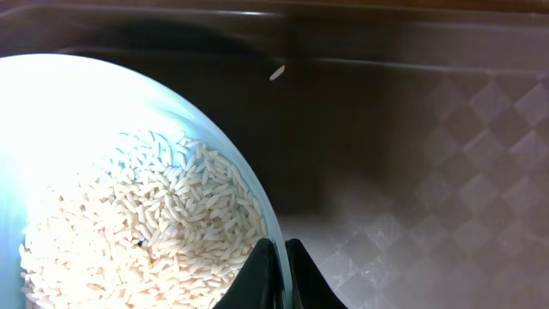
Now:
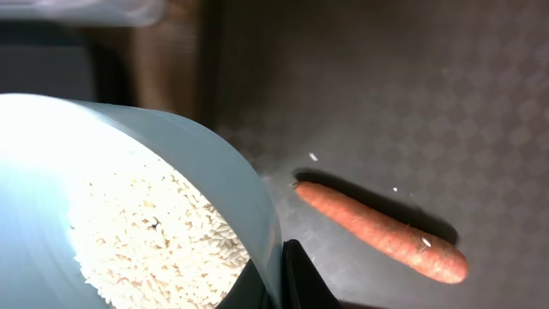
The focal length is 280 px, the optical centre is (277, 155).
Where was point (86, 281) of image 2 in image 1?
out of view
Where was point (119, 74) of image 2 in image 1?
out of view
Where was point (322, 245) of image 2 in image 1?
out of view
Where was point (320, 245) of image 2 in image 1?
out of view
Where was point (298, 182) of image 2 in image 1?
out of view
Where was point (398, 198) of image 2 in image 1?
out of view
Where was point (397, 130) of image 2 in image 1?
out of view
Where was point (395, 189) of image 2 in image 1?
out of view
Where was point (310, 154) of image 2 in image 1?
out of view
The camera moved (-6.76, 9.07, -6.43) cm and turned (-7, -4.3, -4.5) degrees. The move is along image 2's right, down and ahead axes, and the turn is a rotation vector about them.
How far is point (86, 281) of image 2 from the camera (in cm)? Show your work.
Match in image 1: out of view, so can't triangulate
Depth by eye ≈ 11.7 cm
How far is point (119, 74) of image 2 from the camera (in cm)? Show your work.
Match in image 1: out of view, so can't triangulate
Depth by eye ≈ 20.6 cm
